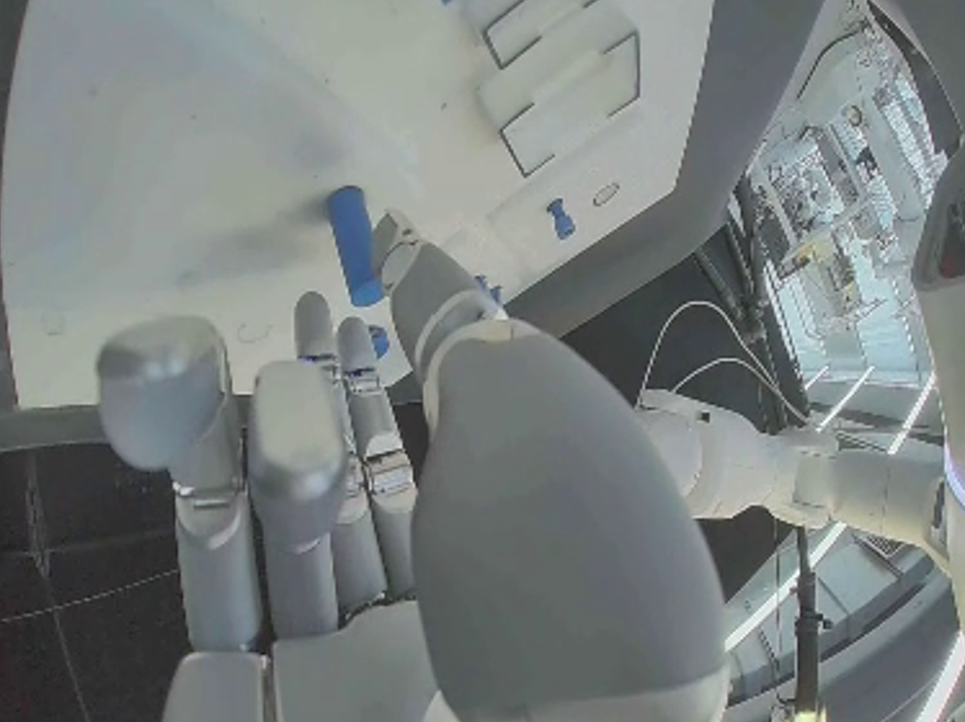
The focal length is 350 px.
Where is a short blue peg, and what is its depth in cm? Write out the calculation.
Position in the image: (352, 246)
Endpoints: (342, 190), (368, 305)
Span in the image = sqrt((368 - 342)**2 + (305 - 190)**2) = 118 px
Physical span ~ 4.4 cm
Depth = focal length * physical span / span in the image = 350 * 4.4 / 118 = 13.1 cm
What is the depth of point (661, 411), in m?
0.338
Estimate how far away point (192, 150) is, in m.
0.091
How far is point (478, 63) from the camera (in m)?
0.117
